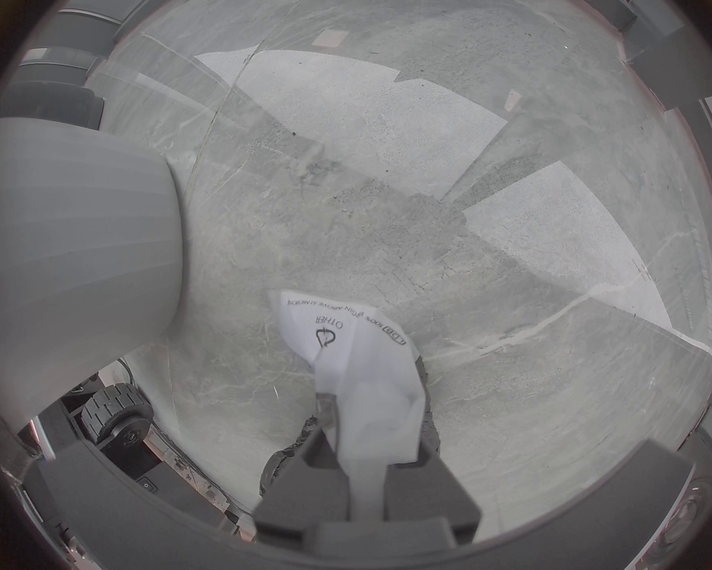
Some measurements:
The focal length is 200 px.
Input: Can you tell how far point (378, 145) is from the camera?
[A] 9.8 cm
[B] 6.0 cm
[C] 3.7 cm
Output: [A] 9.8 cm
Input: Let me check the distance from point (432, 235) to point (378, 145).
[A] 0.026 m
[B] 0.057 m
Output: [B] 0.057 m
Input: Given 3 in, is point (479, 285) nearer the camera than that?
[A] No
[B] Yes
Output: [A] No
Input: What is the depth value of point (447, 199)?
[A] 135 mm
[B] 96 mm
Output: [B] 96 mm
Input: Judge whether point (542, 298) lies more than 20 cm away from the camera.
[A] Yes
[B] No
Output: [B] No
